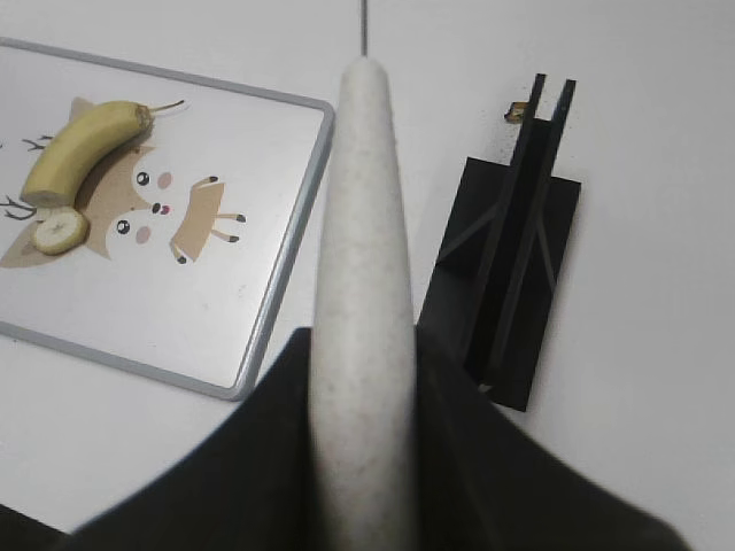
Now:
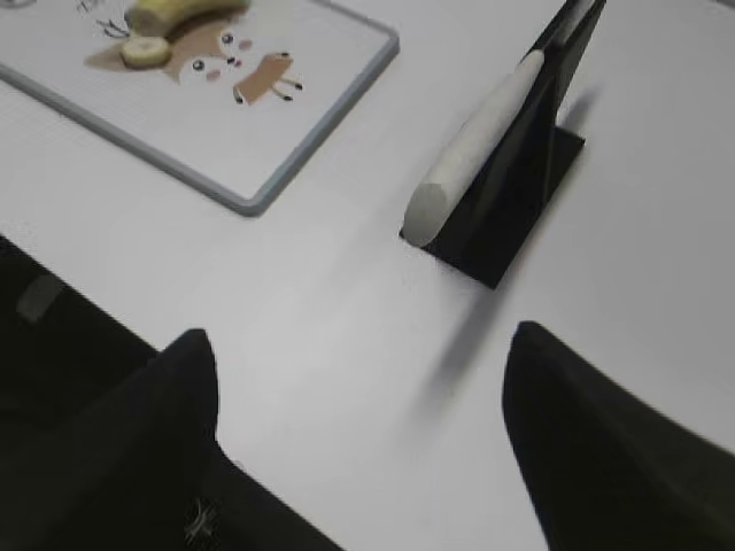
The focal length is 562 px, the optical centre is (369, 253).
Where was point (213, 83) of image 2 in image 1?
[145, 245]
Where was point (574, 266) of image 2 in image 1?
[608, 355]
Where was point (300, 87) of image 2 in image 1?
[242, 219]
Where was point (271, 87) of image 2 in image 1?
[211, 230]
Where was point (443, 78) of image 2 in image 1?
[398, 146]
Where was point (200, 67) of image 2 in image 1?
[125, 228]
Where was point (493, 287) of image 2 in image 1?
[523, 409]
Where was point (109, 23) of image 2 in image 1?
[10, 202]
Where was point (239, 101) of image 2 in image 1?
[182, 260]
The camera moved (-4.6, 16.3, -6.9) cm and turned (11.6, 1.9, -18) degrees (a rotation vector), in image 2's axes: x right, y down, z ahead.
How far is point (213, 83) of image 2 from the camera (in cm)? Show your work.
Match in image 1: (145, 245)
Lens distortion: small
Corrected for the turn = (145, 245) rotated by (-11.6, -1.9, 18) degrees = (118, 285)
Disparity in y = 285 - 83 = 202 px
Pixels from centre = 285 - 253 = 32 px
Depth = (focal length * move down - pixels from centre * move ahead) / disparity = (562 * 16.3 - 32 * (-6.9)) / 202 = (9160.6 - (-220.8)) / 202 = 9381.4 / 202 = 46.4 cm
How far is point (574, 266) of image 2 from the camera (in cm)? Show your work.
Match in image 1: (608, 355)
Lens distortion: small
Corrected for the turn = (608, 355) rotated by (-11.6, -1.9, 18) degrees = (539, 547)
Disparity in y = 547 - 266 = 281 px
Pixels from centre = 547 - 253 = 294 px
Depth = (focal length * move down - pixels from centre * move ahead) / disparity = (562 * 16.3 - 294 * (-6.9)) / 281 = (9160.6 - (-2028.6)) / 281 = 11189.2 / 281 = 39.8 cm
